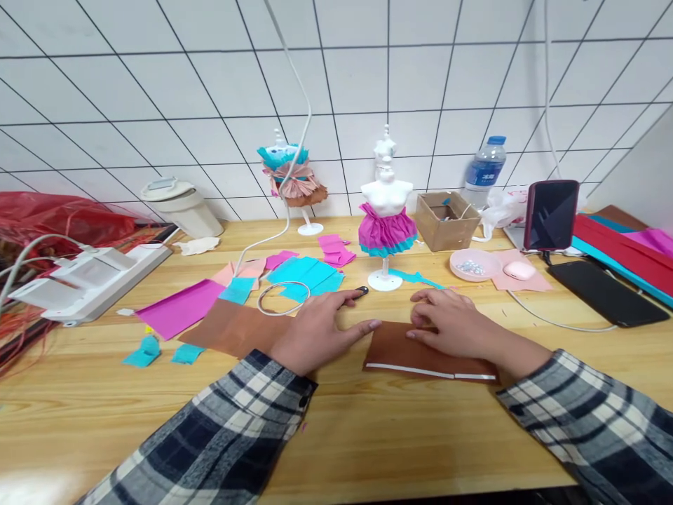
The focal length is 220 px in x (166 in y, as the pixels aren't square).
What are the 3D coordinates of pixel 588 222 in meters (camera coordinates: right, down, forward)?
(0.564, -0.090, 0.395)

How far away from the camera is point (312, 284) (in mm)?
411

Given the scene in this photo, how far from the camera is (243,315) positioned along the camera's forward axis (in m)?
0.377

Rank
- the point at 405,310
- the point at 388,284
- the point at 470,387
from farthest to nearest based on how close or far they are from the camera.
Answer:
1. the point at 388,284
2. the point at 405,310
3. the point at 470,387

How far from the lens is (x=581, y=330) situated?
0.246 metres

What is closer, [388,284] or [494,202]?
[388,284]

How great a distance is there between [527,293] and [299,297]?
1.275 feet

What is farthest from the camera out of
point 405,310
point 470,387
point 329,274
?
point 329,274

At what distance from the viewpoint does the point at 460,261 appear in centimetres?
38.1

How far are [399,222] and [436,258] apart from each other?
0.713 ft

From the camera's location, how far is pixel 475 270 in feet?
1.204

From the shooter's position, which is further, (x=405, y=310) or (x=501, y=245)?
(x=501, y=245)

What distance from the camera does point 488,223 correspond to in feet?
1.517

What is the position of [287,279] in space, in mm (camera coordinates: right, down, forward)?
(-87, 66, 426)

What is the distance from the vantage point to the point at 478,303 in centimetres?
31.5

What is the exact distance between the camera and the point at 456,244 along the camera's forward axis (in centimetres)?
40.6

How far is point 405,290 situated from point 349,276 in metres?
0.110

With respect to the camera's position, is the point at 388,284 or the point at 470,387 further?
the point at 388,284

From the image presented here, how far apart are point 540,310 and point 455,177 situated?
1.824ft

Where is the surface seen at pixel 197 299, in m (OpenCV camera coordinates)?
(-0.227, 0.104, 0.416)

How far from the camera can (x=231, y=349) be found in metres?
0.332

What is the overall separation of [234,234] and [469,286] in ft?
1.826

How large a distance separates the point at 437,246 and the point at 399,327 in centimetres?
22.7
